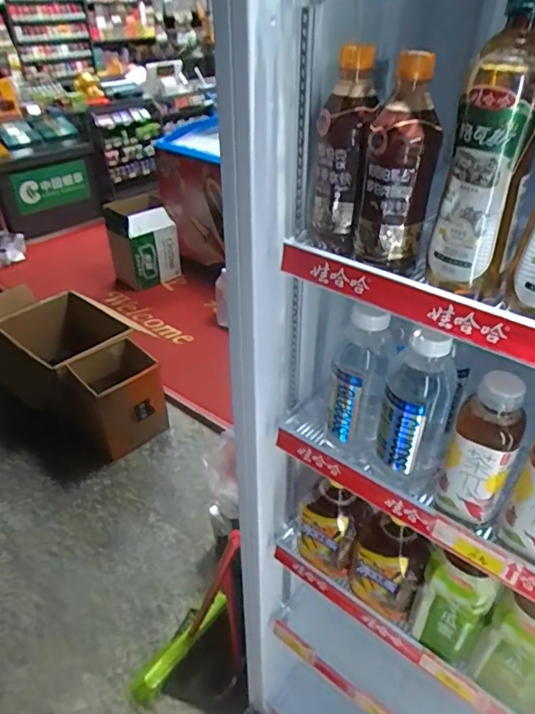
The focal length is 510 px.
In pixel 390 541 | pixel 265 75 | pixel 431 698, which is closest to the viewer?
pixel 265 75

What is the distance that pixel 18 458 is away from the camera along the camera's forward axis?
92.80 inches

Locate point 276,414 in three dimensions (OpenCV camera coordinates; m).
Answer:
(0.012, 0.081, 0.720)

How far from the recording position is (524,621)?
58.2 centimetres

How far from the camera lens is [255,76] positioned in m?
0.44

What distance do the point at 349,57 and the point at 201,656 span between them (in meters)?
1.56

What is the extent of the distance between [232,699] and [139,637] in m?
0.38

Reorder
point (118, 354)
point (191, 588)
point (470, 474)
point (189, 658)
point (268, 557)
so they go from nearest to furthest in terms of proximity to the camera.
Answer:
point (470, 474)
point (268, 557)
point (189, 658)
point (191, 588)
point (118, 354)

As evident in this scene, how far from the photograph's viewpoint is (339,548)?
2.477 ft

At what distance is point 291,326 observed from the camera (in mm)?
658

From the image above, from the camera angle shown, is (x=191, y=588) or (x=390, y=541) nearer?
(x=390, y=541)

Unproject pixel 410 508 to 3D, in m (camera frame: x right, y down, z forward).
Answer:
(0.164, 0.174, 0.590)

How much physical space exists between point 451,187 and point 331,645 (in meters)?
1.18

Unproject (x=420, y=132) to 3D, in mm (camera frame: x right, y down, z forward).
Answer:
(123, -181, 414)

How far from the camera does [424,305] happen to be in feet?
1.48

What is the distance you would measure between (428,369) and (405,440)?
0.09 meters

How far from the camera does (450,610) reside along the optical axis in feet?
2.11

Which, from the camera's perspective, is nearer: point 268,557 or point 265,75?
point 265,75

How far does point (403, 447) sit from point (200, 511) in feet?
5.40

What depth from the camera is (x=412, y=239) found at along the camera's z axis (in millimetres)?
471

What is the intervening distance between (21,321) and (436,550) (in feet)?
8.36

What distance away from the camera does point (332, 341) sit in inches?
28.97

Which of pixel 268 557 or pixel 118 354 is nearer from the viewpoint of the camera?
pixel 268 557
